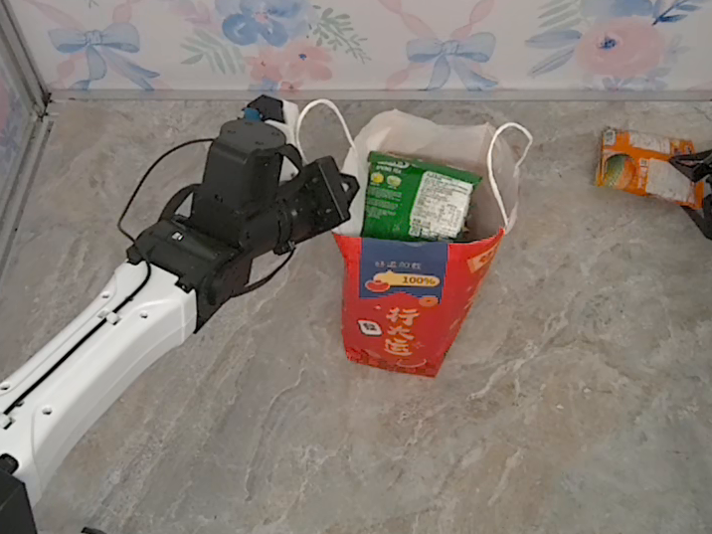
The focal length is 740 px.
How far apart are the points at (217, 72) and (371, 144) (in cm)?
47.0
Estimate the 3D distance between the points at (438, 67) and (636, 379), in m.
0.573
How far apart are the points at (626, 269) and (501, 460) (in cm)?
33.2
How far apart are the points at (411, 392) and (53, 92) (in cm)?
78.6
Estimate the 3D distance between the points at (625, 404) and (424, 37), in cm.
61.2
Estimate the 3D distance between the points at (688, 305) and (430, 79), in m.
0.531
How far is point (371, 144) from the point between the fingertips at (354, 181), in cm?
7.0
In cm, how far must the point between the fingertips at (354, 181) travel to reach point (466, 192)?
12.2
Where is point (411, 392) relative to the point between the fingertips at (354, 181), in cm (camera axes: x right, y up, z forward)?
7.0, -26.1, 10.7
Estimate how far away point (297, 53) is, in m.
1.212
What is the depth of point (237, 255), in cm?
60.0
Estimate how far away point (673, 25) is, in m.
1.164
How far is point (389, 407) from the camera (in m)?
0.901
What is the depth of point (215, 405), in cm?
90.0
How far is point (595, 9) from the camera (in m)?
1.145
